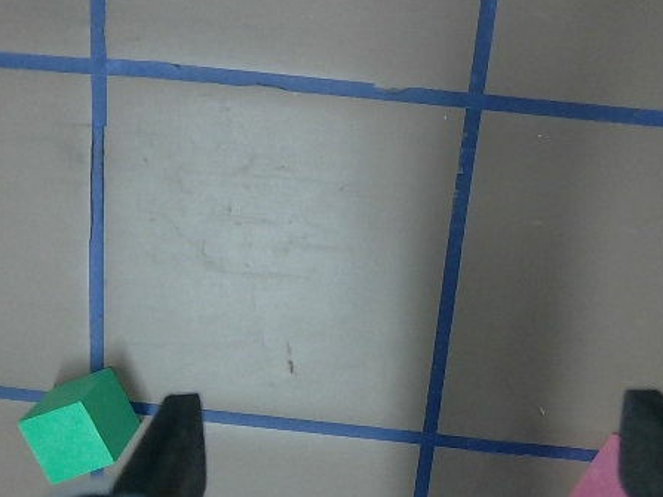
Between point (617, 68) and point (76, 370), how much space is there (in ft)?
1.361

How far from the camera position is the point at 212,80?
0.439 m

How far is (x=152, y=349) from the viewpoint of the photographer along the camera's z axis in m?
0.491

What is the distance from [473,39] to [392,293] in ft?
0.562

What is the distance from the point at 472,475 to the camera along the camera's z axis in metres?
0.497

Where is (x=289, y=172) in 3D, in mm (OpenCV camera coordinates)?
(-27, -49, 451)

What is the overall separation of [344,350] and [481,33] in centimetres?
22.7

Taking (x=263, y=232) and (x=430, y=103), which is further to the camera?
(x=263, y=232)

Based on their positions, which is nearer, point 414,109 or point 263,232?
point 414,109

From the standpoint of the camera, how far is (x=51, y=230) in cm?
47.5

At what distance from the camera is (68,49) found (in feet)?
1.450

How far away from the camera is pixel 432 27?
1.378 ft

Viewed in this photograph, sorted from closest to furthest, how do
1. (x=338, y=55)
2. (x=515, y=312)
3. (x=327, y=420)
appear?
(x=338, y=55), (x=515, y=312), (x=327, y=420)

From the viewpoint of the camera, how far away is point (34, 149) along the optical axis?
1.511ft

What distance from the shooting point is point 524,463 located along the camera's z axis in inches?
19.34

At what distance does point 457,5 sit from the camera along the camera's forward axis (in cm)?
41.5

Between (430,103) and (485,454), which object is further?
(485,454)

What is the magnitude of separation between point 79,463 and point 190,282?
0.137 metres

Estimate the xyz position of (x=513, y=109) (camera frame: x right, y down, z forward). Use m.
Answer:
(0.114, -0.087, 0.428)

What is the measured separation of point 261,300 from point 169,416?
1.127 feet

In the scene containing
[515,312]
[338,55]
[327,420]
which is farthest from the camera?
[327,420]

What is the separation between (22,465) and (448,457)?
0.313 m

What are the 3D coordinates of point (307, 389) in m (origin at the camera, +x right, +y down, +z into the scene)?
(-0.016, 0.099, 0.490)
